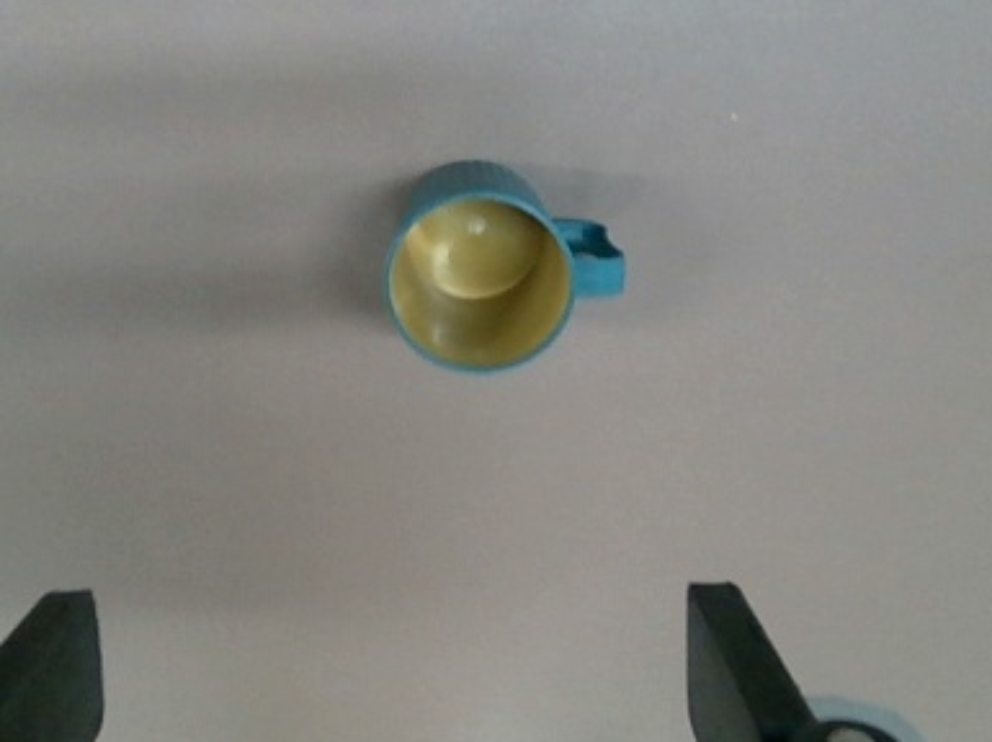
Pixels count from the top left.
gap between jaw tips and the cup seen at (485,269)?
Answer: about 0.352 meters
